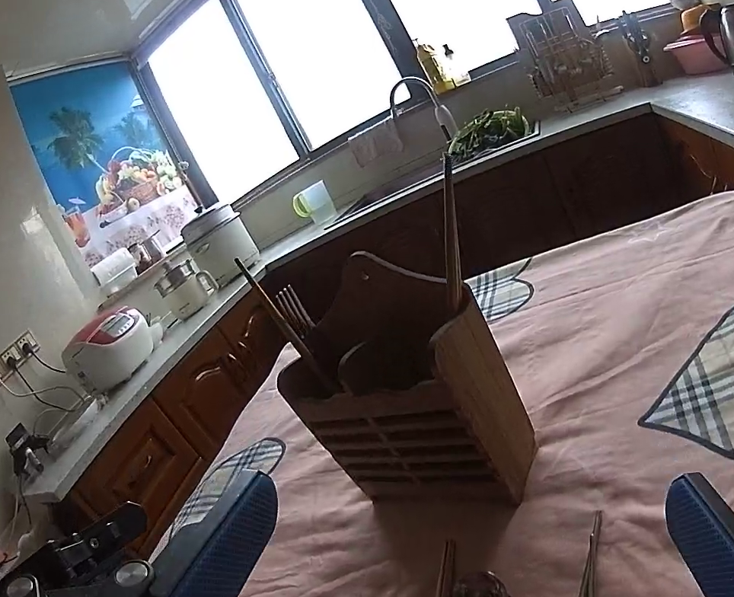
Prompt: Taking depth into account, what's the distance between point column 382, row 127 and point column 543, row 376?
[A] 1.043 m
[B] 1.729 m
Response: [B] 1.729 m

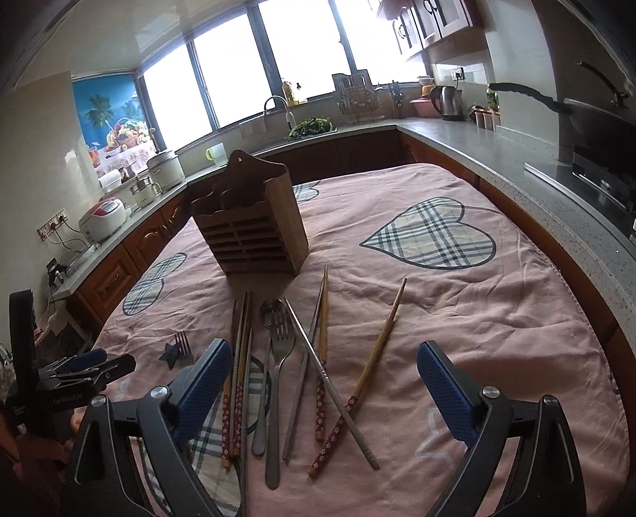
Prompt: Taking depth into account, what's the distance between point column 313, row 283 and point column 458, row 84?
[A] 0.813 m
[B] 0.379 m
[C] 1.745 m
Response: [C] 1.745 m

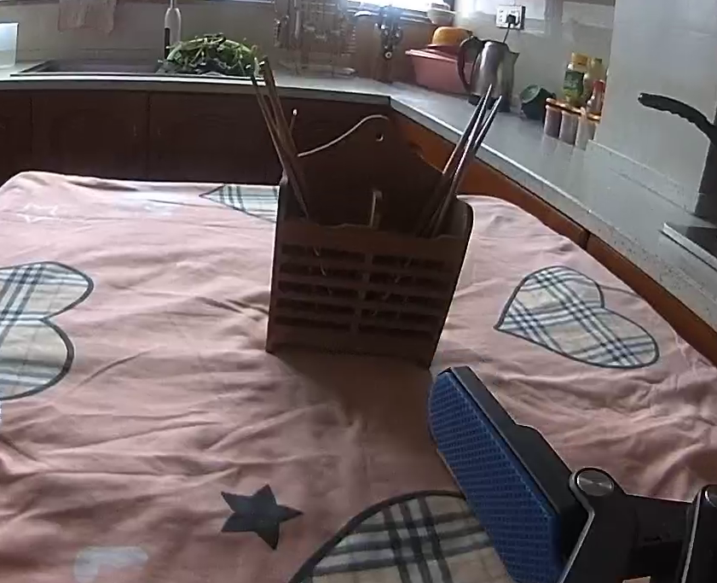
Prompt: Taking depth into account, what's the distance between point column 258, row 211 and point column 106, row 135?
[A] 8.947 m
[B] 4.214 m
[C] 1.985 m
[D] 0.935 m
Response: [D] 0.935 m

